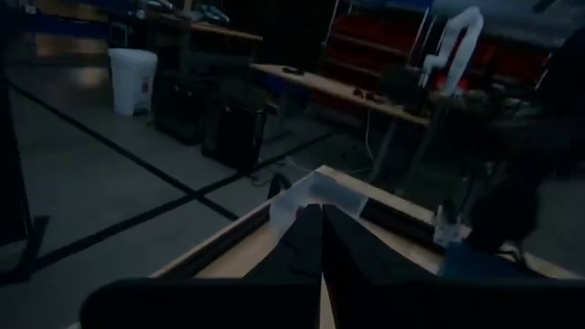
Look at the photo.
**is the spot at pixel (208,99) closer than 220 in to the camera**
Yes

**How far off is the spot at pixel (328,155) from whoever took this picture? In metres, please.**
3.230 m

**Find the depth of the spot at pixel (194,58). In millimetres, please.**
3234 mm

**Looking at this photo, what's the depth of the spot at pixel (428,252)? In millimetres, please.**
571 mm

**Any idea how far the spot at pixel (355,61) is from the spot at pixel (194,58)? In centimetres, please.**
199.8 cm

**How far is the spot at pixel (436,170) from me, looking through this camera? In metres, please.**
2.739 m

